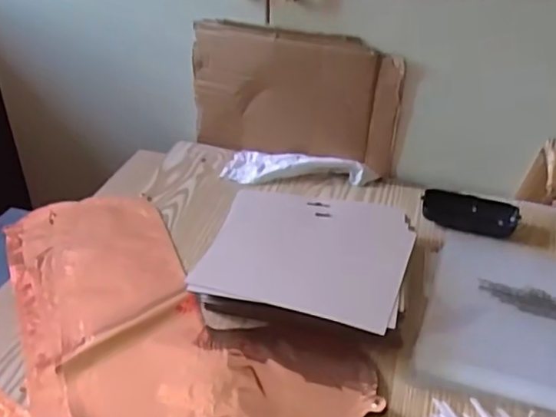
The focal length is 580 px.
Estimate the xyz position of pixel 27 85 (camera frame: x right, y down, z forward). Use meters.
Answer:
(-0.452, -0.221, 1.054)

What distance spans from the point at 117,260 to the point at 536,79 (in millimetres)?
570

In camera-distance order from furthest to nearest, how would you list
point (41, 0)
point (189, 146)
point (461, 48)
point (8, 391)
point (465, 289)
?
point (41, 0) → point (189, 146) → point (461, 48) → point (465, 289) → point (8, 391)

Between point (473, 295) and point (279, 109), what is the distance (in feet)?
1.225

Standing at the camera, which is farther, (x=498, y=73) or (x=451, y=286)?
(x=498, y=73)

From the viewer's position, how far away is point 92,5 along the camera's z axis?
1.111m

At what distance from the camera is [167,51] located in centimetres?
124.4

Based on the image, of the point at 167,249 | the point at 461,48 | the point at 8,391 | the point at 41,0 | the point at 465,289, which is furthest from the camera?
the point at 41,0

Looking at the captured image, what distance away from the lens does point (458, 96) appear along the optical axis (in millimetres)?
764

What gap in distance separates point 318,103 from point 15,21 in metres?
0.577

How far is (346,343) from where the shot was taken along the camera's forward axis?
53.8cm

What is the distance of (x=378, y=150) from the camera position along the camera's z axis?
0.788m

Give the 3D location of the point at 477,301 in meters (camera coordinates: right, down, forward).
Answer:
(0.199, 0.093, 0.585)

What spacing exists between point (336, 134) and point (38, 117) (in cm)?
59.8

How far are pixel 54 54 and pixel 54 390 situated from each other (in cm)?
76.5

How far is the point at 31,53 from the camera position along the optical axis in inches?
41.10

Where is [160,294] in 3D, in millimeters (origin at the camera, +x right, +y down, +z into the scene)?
(-120, 88, 601)

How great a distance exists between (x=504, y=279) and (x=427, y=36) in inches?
12.66

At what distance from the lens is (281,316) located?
1.867 feet

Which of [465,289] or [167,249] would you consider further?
[167,249]

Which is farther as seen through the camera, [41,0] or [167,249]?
[41,0]

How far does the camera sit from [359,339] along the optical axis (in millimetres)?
542

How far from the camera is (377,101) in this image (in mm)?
754
